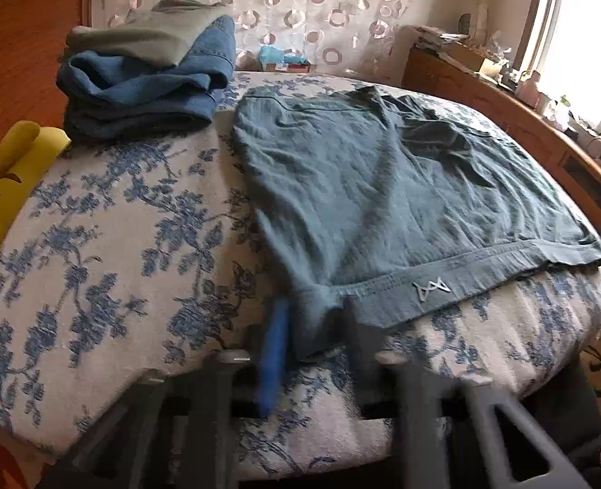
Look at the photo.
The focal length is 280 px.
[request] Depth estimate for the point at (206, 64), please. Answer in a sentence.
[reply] The point at (206, 64) sits about 20.2 cm away.
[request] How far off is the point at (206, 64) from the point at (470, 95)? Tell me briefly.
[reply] Around 174.2 cm, point to point.
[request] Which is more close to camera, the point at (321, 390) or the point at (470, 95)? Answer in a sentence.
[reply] The point at (321, 390) sits closer.
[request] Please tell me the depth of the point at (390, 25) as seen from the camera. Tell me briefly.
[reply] About 151.9 cm from the camera.
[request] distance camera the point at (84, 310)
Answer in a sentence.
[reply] The point at (84, 310) sits about 11.0 cm away.
